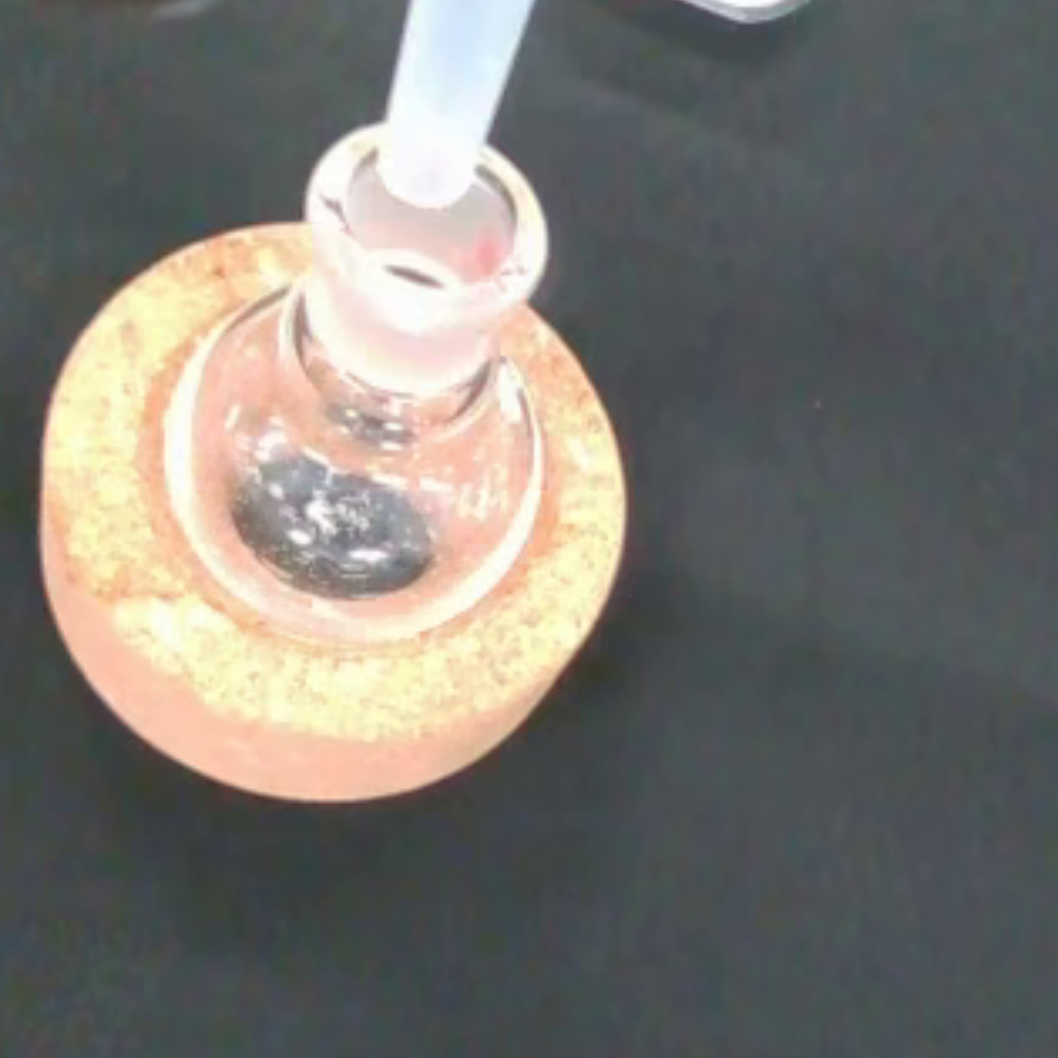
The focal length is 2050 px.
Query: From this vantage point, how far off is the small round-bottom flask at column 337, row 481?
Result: 26.8 cm.
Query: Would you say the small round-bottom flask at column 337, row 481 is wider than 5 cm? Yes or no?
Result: Yes.
